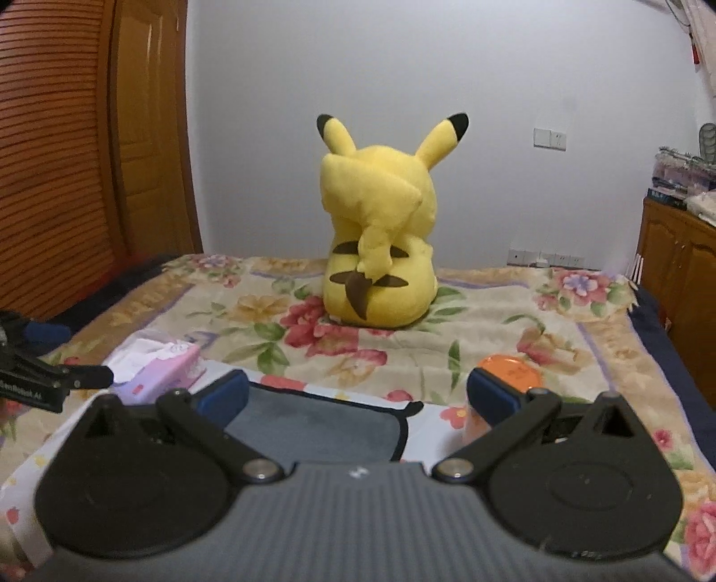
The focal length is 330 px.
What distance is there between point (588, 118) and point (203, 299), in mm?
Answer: Around 1749mm, point to point.
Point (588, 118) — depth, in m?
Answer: Maybe 1.134m.
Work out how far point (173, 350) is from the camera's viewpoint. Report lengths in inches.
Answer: Roughly 18.3in.
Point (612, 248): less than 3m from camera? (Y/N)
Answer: Y
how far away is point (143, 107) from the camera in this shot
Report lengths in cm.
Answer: It's 125.3cm away.
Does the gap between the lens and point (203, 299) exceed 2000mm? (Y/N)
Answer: N
